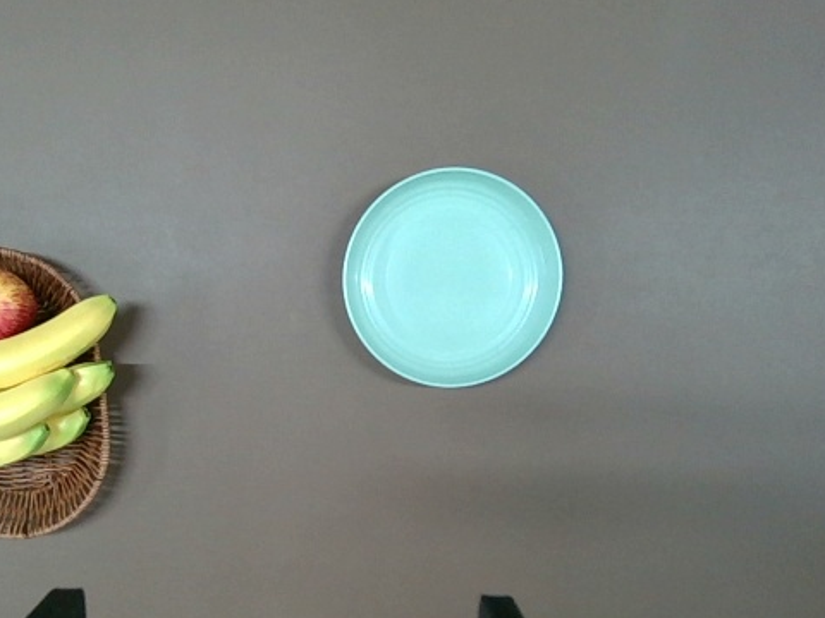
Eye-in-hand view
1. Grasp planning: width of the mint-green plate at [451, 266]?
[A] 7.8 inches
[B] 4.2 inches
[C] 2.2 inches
[A] 7.8 inches
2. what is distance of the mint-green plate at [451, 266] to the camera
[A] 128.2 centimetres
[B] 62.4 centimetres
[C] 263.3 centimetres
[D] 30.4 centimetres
[B] 62.4 centimetres
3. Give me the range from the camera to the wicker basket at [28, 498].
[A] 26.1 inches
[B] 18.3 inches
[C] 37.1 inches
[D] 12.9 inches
[A] 26.1 inches
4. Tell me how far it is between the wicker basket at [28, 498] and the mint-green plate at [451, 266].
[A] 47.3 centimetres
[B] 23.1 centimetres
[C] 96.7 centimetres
[A] 47.3 centimetres
